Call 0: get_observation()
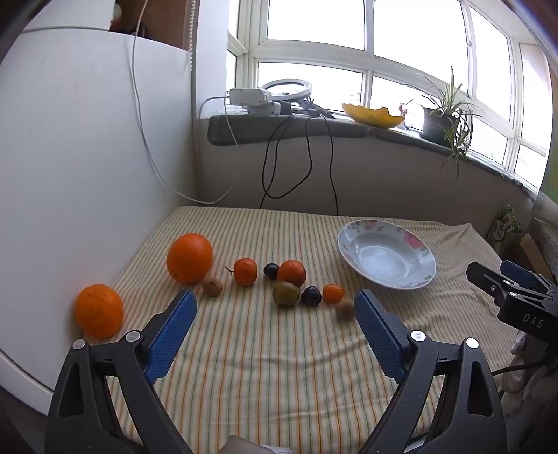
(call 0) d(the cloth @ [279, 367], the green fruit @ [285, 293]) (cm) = 8.9
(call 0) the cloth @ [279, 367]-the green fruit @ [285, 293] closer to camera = cloth
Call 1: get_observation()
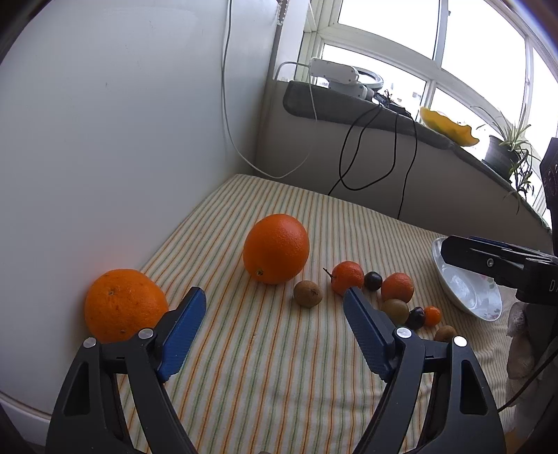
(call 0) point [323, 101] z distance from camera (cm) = 111.8
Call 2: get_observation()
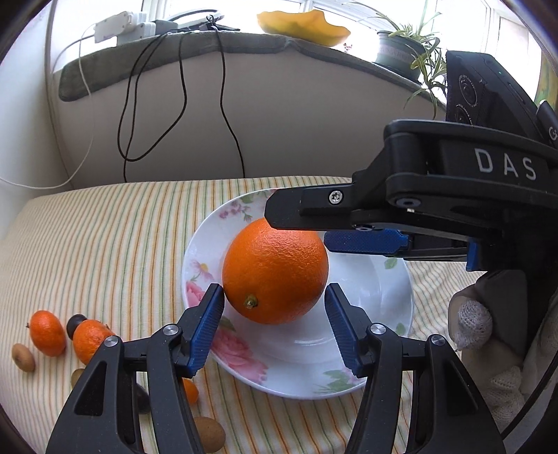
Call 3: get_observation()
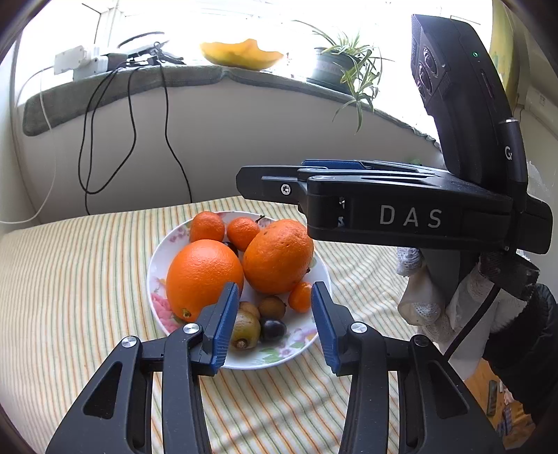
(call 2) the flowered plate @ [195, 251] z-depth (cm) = 14.2
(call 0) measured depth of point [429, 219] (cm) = 60.3
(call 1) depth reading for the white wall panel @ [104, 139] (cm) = 10.8
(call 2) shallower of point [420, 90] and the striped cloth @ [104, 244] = striped cloth @ [104, 244]
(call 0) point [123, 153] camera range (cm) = 26.7
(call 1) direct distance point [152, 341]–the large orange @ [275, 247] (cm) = 13.4
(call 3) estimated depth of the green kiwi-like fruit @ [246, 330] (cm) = 13.9
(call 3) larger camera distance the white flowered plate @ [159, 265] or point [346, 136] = point [346, 136]
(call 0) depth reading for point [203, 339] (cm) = 20.5
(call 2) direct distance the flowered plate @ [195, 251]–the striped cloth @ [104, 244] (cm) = 11.2
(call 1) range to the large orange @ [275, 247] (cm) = 18.7
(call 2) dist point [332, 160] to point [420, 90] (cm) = 24.9
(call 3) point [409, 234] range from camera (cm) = 6.0
